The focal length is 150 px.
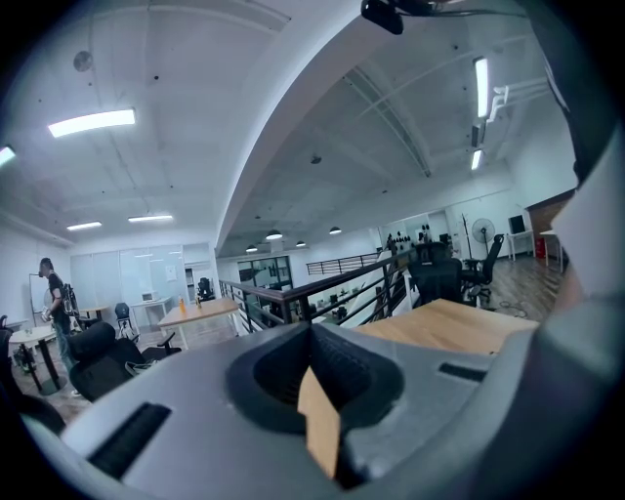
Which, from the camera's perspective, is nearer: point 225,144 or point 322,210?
point 225,144

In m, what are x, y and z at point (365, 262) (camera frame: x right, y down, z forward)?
(2.122, 0.496, 5.586)

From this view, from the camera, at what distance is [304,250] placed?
264.38 inches

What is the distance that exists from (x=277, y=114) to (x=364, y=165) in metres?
3.73

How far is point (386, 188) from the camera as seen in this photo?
5140 millimetres

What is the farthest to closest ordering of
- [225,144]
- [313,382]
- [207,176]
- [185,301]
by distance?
[185,301]
[207,176]
[225,144]
[313,382]

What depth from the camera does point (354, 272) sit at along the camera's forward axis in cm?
141.9

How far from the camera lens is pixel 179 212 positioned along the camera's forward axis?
142.16 inches

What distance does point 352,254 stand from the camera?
584.2 centimetres

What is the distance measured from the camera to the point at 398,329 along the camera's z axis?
643 mm

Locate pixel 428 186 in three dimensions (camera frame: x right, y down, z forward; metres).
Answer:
(4.265, -2.335, 4.330)

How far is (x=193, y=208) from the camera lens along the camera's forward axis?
12.757 ft

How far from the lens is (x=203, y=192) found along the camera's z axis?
136.69 inches

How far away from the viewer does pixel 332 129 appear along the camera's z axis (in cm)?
239.4

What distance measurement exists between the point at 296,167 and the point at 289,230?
3.77 metres

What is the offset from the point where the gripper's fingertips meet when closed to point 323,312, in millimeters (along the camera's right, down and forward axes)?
(87, 444, 1008)

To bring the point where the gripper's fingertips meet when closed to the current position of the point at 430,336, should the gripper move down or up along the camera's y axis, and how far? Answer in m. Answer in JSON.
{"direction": "down", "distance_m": 0.333}

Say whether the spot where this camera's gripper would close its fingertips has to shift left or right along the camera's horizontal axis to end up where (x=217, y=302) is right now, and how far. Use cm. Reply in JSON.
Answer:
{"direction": "left", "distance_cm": 152.1}

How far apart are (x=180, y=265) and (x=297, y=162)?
14.560ft

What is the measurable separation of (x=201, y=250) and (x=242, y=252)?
1.80 meters

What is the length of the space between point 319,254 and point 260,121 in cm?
561.4

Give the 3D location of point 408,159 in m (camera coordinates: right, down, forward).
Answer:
(2.845, -2.648, 3.476)

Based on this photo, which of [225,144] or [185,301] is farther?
[185,301]

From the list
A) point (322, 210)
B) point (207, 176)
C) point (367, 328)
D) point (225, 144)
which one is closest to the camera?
point (367, 328)

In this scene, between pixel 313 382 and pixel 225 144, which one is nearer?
pixel 313 382

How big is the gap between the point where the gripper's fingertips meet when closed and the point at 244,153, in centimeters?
167.0

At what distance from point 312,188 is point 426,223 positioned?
14.566 ft
